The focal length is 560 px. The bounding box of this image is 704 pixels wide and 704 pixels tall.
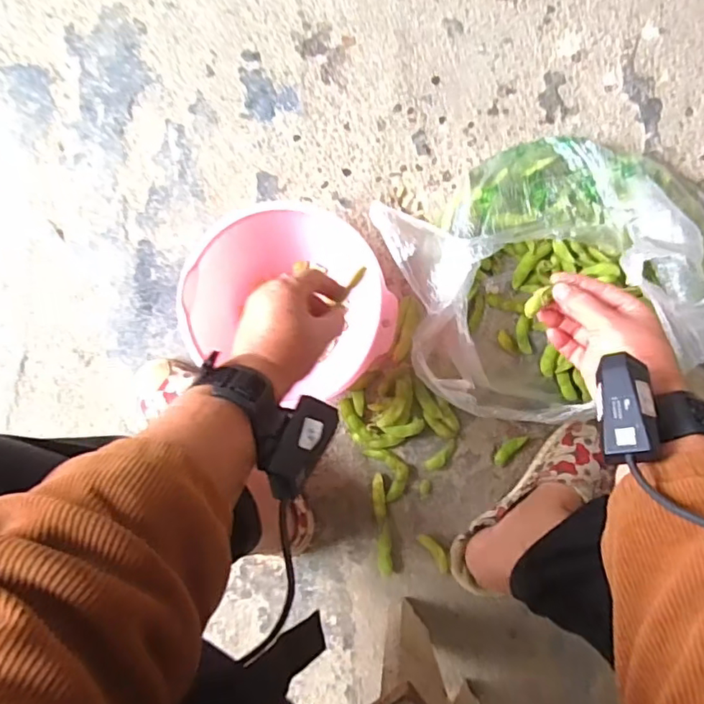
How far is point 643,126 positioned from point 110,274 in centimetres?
61.0

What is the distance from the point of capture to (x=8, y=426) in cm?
64.4

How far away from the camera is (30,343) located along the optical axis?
2.128 feet

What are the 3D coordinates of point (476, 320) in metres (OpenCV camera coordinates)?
(0.135, -0.034, 0.610)

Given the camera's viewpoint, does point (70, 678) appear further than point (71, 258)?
No

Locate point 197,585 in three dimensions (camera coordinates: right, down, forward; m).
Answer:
(-0.079, 0.119, 0.288)

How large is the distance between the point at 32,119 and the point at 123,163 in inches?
4.82

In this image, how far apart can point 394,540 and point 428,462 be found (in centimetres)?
9.5

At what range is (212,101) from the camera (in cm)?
63.1

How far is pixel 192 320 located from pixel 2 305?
0.863 feet

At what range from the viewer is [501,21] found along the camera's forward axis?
2.017ft

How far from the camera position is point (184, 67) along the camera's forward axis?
24.92 inches

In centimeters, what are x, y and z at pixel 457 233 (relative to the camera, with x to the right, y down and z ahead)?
(10.5, -11.9, 56.3)

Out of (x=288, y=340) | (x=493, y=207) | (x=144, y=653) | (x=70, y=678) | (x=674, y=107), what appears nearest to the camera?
(x=70, y=678)

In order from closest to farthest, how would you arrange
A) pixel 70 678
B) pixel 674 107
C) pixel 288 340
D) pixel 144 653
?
pixel 70 678
pixel 144 653
pixel 288 340
pixel 674 107

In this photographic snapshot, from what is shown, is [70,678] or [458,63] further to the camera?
[458,63]

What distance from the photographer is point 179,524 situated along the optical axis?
0.931ft

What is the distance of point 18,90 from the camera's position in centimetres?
64.9

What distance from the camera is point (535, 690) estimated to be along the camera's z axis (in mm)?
617

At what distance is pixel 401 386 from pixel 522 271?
178 mm

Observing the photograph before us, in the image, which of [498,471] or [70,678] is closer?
[70,678]

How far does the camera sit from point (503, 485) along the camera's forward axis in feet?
2.027

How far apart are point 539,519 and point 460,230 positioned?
0.290 m
